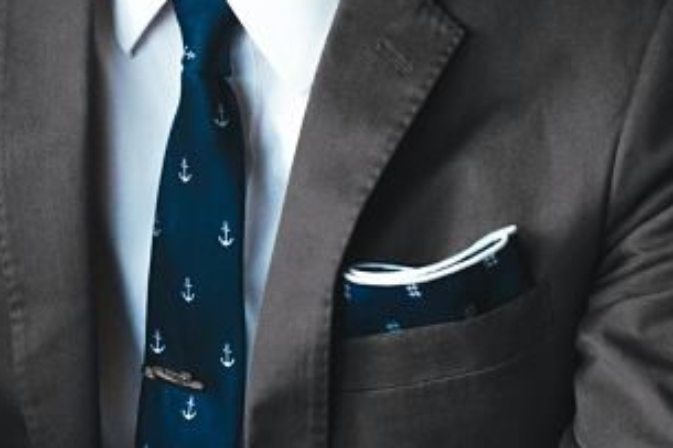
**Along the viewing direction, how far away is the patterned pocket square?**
Close to 1.35 m.

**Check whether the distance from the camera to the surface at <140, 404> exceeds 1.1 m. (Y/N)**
Y

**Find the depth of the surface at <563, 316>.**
About 1.36 m.

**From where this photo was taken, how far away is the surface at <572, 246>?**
1.34 m.

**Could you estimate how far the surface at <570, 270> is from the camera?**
I'd say 1.35 m.

